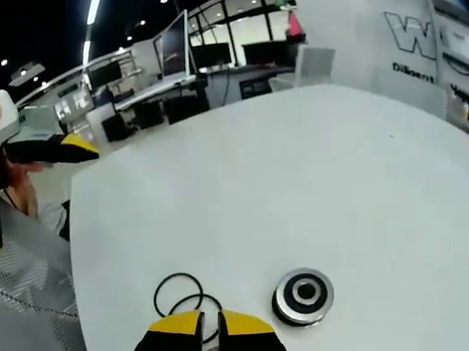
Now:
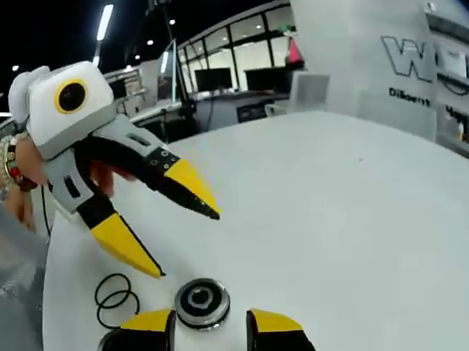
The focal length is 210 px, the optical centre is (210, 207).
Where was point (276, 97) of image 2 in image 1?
[278, 71]
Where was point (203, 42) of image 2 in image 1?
[197, 18]
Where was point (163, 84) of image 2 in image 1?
[171, 58]
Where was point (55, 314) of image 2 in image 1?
[104, 336]
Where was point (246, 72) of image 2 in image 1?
[244, 46]
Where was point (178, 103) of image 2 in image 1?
[192, 77]
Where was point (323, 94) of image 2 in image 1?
[328, 68]
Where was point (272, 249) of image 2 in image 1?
[346, 228]
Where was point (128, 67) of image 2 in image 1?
[121, 49]
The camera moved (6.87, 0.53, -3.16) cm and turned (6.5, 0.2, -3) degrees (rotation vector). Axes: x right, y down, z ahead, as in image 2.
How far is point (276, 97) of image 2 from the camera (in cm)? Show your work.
In image 1: (278, 71)
Lens distortion: too large to triangulate
Depth ≈ 197.4 cm
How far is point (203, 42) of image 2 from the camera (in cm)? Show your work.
In image 1: (197, 18)
Lens distortion: too large to triangulate
Depth ≈ 358.0 cm
